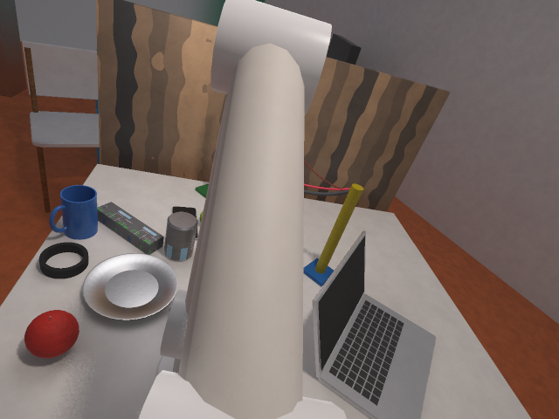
<question>how far between the box @ (130, 228) and pixel (131, 243)</question>
<answer>3.9 cm.</answer>
<question>how far between the laptop @ (369, 346) and the can @ (180, 236)</question>
<answer>52.0 cm.</answer>
<question>how far between pixel (424, 311) and pixel (230, 227)</question>
<answer>90.3 cm.</answer>
<question>how far between pixel (155, 156) and pixel (162, 183)</question>
<answer>13.6 cm.</answer>
<question>how far between pixel (250, 184) and pixel (410, 298)</question>
<answer>89.3 cm.</answer>
<question>Is it pixel (155, 156) or the box @ (130, 228) that's closer to the camera?</question>
<answer>The box @ (130, 228).</answer>
<question>Depth to pixel (131, 243), please.</question>
<answer>87.9 cm.</answer>
<question>Say whether pixel (250, 184) sits closer to the lens than the can @ (180, 236) does.</question>
<answer>Yes.</answer>
